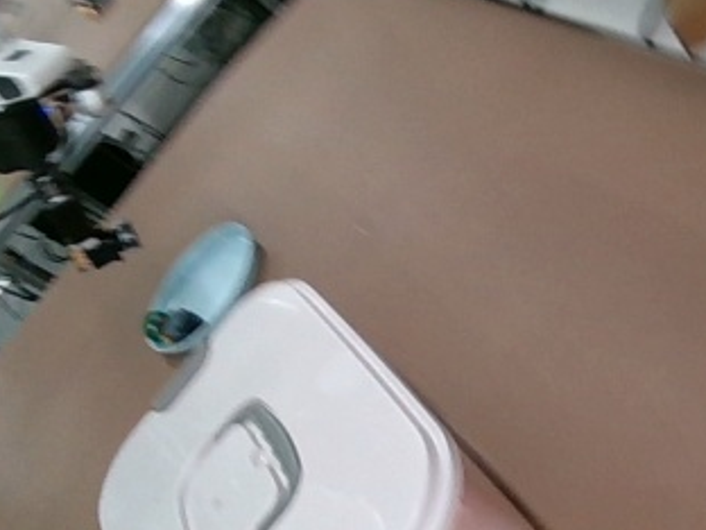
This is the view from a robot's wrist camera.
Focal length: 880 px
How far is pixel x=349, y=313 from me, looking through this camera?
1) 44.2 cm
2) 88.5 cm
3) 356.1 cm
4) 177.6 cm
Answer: 2
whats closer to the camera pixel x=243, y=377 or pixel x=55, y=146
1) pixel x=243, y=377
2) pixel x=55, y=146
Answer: 1
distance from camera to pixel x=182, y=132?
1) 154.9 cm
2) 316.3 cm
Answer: 1
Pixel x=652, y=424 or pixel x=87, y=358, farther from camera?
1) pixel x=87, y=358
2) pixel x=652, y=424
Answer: 1
